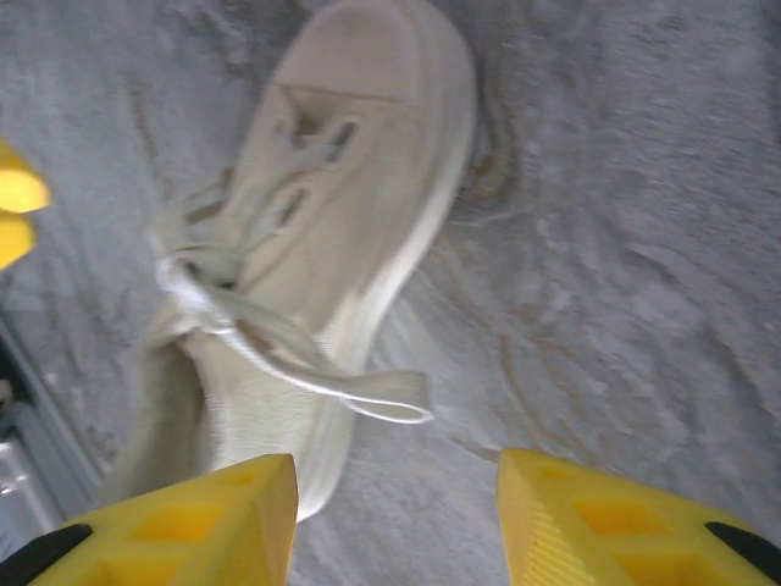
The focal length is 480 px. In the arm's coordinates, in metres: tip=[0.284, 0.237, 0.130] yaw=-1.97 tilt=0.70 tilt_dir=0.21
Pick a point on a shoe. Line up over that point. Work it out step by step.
Shoe: at (256, 344)
Going straight down, the gripper lands at: (518, 407)
Offset right in the picture ≈ -0.069 m
Offset up in the picture ≈ 0.026 m
Picture right, in the arm's axes = (cos(yaw), sin(yaw)) = (cos(-1.97), sin(-1.97)) = (-0.389, -0.921)
Picture up, in the arm's axes = (-sin(yaw), cos(yaw)) = (0.921, -0.389)
Move = offset right * picture right + offset up * picture up = -0.069 * (-0.389, -0.921) + 0.026 * (0.921, -0.389) = (0.051, 0.053) m
New position = tip + move = (0.284, 0.237) + (0.051, 0.053) = (0.335, 0.290) m
Length of the move = sqrt(0.051^2 + 0.053^2) = 0.074 m
Already lined up (within 0.02 m)? 0.074 >= 0.02, so no
